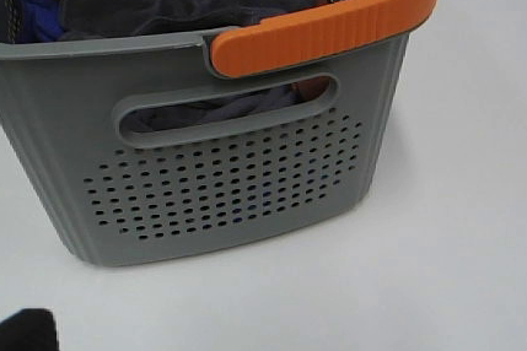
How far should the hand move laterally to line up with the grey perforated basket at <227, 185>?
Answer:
left 3.9 cm
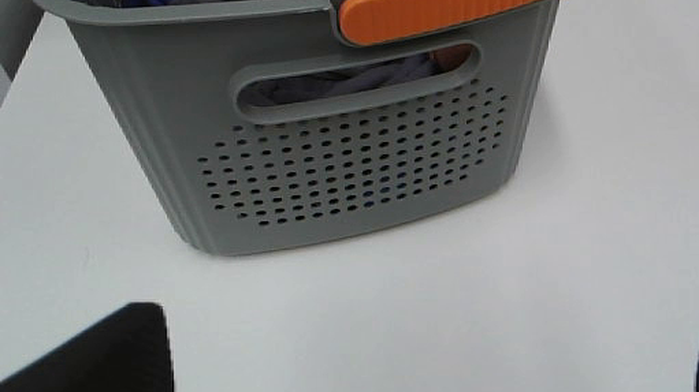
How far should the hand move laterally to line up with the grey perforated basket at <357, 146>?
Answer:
left 3.8 cm
